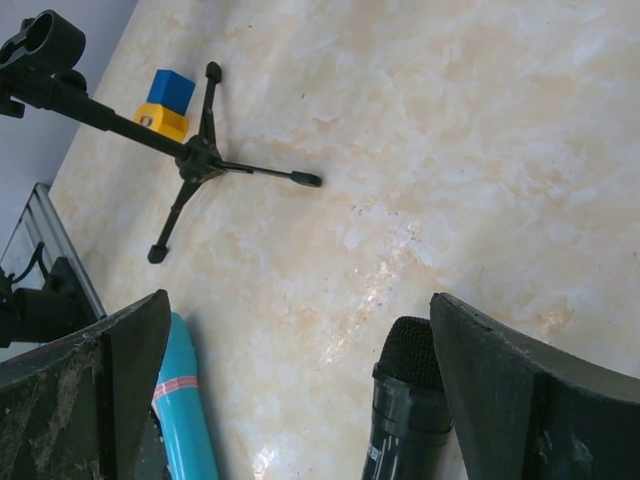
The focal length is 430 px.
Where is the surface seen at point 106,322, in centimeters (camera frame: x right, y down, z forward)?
(-5.5, 2.1, 10.9)

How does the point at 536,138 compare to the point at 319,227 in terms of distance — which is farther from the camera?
the point at 319,227

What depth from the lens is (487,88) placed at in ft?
0.889

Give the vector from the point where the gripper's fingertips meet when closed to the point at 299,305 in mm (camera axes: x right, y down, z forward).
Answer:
(-9, 27, 175)

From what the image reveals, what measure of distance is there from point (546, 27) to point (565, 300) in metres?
0.161

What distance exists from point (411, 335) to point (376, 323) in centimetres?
6.2

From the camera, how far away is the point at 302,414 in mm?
301

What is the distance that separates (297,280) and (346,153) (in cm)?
10.3

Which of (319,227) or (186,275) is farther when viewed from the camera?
(186,275)

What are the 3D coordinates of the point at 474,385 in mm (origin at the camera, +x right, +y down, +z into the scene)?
(40, 37, 111)

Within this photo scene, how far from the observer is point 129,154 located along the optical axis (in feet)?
1.767

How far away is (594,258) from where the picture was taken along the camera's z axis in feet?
0.713

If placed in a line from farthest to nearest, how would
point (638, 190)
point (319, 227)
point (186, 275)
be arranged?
point (186, 275)
point (319, 227)
point (638, 190)

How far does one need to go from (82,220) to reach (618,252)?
1.967 feet

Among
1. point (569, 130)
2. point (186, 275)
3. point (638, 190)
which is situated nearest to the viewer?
point (638, 190)

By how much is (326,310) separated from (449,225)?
104 mm

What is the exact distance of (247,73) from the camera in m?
0.424

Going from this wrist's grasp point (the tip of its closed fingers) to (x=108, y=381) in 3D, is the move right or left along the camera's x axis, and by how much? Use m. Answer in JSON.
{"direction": "left", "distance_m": 0.043}

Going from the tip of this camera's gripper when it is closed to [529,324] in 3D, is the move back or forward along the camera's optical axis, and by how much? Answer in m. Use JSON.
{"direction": "forward", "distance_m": 0.080}

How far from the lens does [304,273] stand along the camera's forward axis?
0.328 metres

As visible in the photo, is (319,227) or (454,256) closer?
(454,256)

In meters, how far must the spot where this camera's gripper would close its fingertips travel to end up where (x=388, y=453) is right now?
0.118

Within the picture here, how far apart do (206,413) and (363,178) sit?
23.2 cm

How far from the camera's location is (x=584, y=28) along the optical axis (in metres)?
0.244

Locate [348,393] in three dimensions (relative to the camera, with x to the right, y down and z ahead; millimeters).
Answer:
(19, 101, 283)

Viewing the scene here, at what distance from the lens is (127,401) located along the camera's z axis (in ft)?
0.364

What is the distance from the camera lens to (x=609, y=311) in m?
0.209
